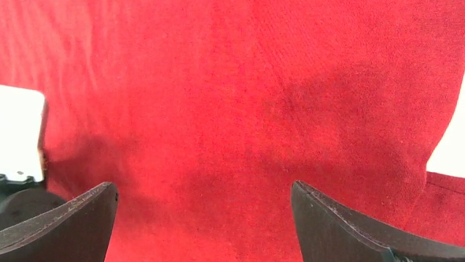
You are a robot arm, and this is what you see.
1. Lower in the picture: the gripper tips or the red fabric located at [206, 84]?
The gripper tips
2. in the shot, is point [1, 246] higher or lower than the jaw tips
Lower
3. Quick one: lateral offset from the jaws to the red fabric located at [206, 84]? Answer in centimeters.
0.1 to the right
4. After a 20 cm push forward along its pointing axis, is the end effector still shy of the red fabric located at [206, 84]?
No
